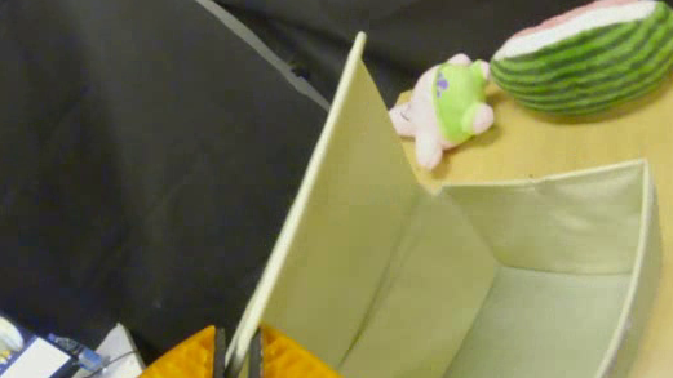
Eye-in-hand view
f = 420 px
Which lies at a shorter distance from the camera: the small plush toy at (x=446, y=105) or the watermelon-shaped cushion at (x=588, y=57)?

Should be the watermelon-shaped cushion.

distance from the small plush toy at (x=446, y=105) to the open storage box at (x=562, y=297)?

My estimate is 388mm.

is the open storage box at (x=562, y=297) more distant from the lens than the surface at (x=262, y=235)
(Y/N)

N.

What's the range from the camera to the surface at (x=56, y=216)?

Approximately 972mm.

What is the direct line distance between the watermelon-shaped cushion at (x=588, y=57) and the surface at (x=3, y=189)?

About 1322mm.

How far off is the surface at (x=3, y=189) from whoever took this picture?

898mm from the camera.

